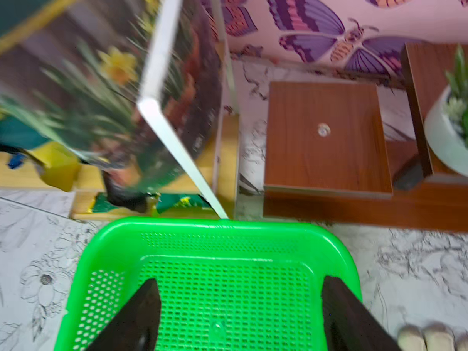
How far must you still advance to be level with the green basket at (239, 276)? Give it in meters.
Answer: 0.228 meters
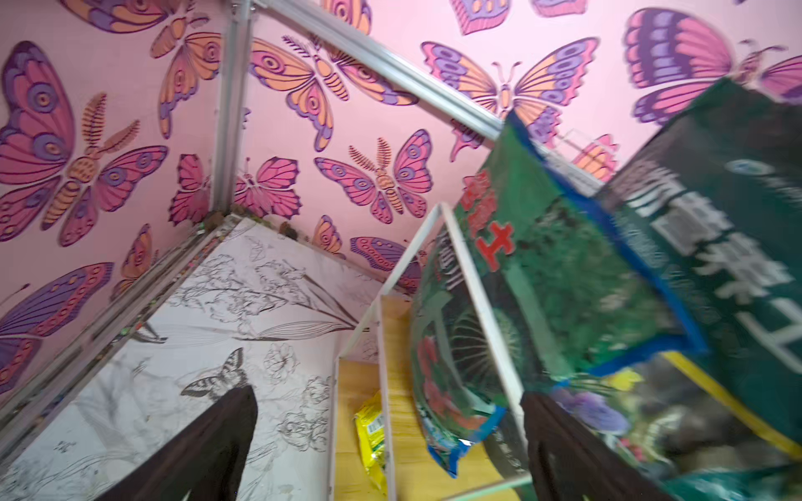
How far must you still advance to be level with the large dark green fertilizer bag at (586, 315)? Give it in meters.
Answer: 0.045 meters
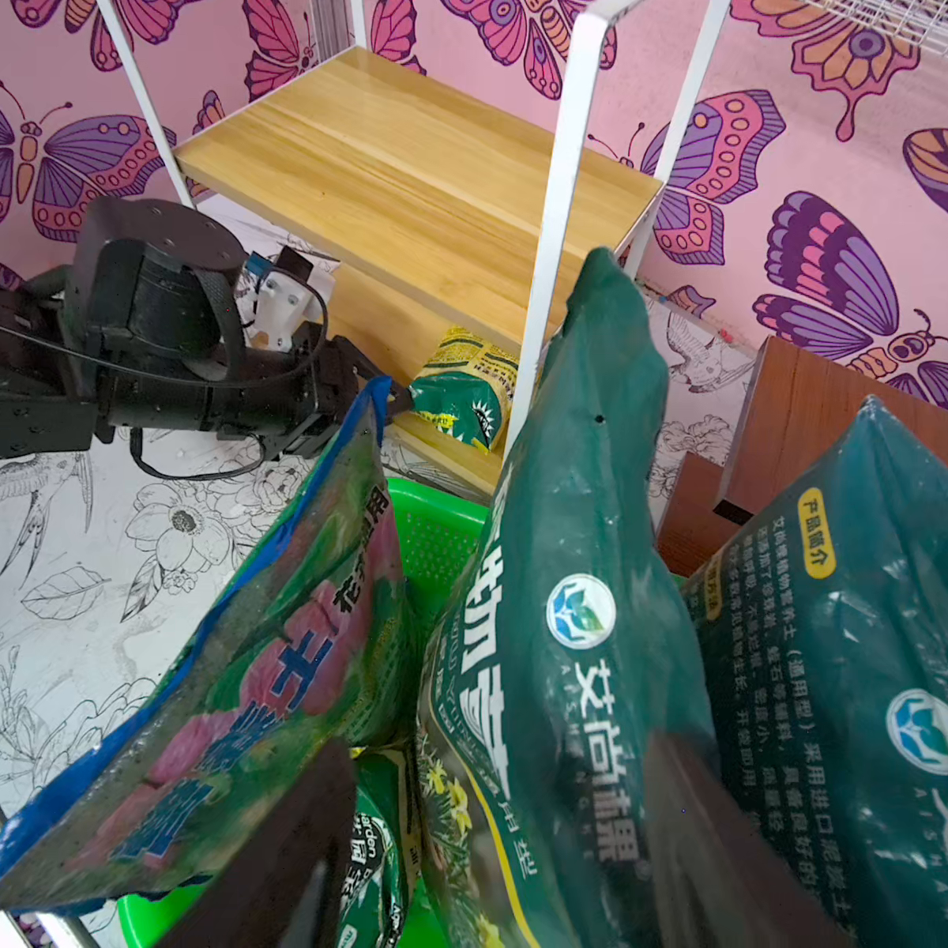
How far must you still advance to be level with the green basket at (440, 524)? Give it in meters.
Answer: 0.270 meters
